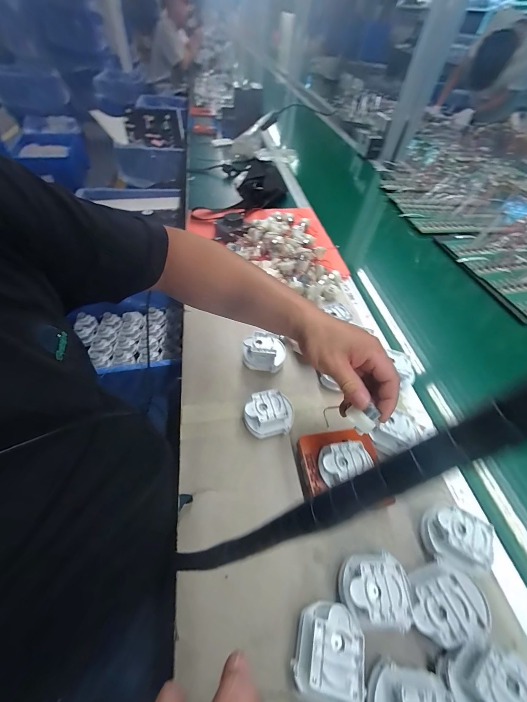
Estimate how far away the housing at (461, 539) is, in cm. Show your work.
Edge pixels: (419, 535), (495, 535)
Real span: about 8.7 cm
Apparent span = 495 - 419 = 76 px
Focal length: about 280 px
Depth = focal length * real span / apparent span = 280 * 8.7 / 76 = 32.1 cm
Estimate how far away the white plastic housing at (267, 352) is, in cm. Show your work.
Edge pixels: (242, 352), (286, 352)
Real span: about 7.4 cm
Apparent span = 286 - 242 = 44 px
Depth = focal length * real span / apparent span = 280 * 7.4 / 44 = 47.1 cm
